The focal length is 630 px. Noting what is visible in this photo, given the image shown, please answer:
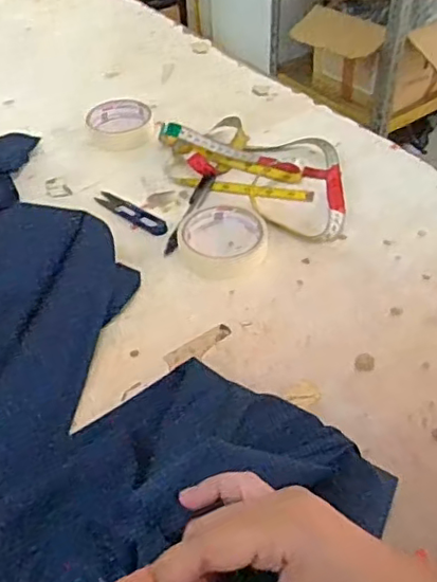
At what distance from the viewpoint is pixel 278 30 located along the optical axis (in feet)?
6.50

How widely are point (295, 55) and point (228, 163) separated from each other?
4.563 feet

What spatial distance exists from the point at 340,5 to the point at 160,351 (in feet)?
5.19

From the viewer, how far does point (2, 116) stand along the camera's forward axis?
82.8 cm

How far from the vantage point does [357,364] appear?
527 millimetres

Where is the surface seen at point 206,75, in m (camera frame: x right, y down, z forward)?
(-0.017, -0.311, 0.897)

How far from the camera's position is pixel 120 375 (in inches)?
21.23

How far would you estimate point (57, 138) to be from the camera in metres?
0.79

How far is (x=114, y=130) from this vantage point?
793 millimetres

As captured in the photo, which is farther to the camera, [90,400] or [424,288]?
[424,288]

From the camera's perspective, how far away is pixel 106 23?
3.360ft

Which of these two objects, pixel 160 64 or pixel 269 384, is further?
pixel 160 64

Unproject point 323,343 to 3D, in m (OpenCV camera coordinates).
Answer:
(0.092, 0.046, 0.546)

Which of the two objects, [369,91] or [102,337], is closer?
[102,337]

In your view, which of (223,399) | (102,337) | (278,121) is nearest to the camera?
(223,399)

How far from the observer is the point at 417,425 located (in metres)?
0.48

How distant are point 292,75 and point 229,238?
1.51 m

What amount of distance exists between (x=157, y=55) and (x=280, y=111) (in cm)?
24.6

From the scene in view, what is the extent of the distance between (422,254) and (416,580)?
395 millimetres

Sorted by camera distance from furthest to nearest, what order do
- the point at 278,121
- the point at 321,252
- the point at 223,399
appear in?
1. the point at 278,121
2. the point at 321,252
3. the point at 223,399

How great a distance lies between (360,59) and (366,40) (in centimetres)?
5.4

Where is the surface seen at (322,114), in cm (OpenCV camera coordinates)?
(13.3, -22.5, 79.0)

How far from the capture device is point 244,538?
0.24 metres
